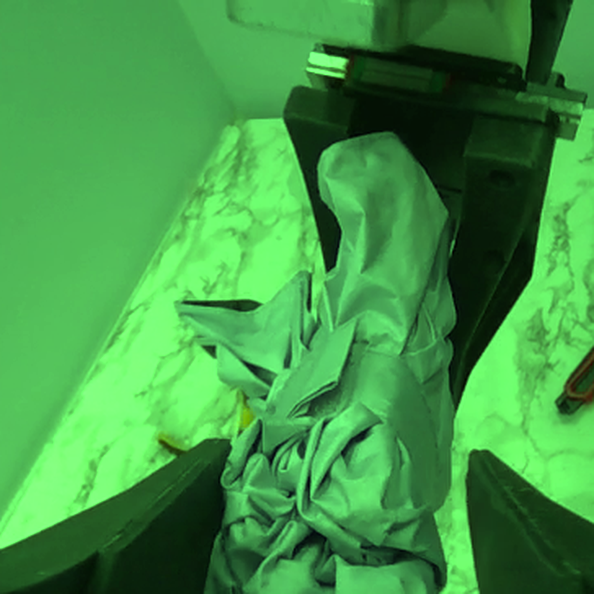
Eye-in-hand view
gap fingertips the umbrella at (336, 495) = 2.4 cm
